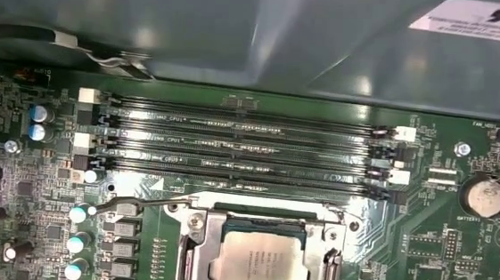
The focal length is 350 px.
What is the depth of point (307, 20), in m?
0.085
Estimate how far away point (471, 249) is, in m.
0.191
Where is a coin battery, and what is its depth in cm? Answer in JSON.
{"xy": [481, 196], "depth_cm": 18.2}
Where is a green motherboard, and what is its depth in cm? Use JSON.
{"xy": [38, 240], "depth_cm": 18.0}
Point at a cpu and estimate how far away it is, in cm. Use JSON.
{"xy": [258, 260], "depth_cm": 17.7}
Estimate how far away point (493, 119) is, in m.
0.184
